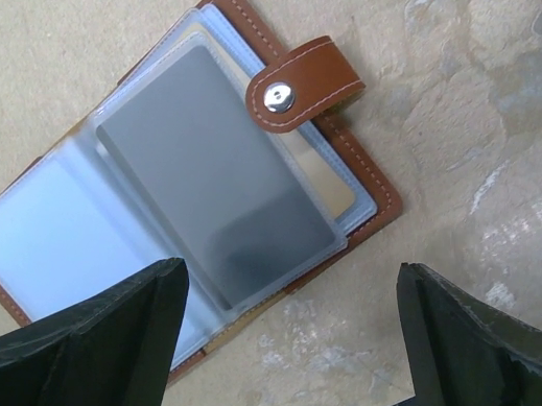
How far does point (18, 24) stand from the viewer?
0.188 meters

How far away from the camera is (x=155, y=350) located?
0.121m

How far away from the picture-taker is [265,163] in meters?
0.162

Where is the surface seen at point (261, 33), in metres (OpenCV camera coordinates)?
(-0.003, -0.060, 0.160)

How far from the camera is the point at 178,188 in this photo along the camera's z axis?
0.561 feet

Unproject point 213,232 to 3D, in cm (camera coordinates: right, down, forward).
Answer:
(-2.1, 1.1, 17.1)

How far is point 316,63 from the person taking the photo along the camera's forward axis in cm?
14.1

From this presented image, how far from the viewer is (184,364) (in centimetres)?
19.0

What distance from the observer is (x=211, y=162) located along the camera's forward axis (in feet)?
0.545

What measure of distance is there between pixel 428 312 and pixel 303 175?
0.226 ft

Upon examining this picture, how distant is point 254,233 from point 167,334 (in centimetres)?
5.0

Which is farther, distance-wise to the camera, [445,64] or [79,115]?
[79,115]

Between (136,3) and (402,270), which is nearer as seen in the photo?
(402,270)

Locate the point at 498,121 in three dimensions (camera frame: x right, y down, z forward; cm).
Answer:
(7.9, -2.8, 14.8)

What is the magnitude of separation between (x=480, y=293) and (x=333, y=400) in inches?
2.90

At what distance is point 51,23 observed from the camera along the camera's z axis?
0.603ft

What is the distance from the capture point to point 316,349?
7.09 inches

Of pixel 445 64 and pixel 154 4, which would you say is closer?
pixel 445 64

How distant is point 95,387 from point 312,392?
0.378 ft

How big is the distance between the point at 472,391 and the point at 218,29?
13.7 centimetres

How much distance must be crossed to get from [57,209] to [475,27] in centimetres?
16.8
